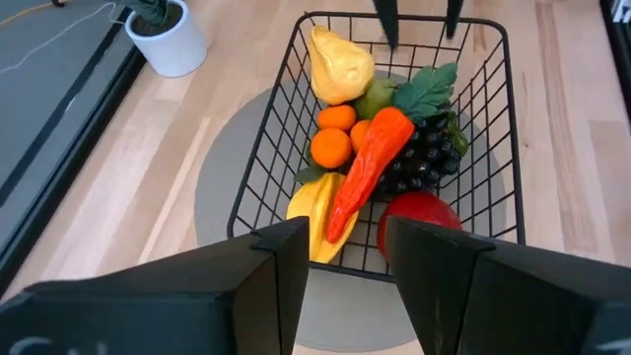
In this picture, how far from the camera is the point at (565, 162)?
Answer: 15.1in
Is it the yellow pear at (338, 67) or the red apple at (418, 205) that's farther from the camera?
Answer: The yellow pear
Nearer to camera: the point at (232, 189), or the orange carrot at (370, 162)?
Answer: The orange carrot at (370, 162)
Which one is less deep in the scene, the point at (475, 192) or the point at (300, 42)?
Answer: The point at (475, 192)
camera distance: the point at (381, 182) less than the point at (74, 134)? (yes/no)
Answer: Yes
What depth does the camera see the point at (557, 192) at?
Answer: 14.4in
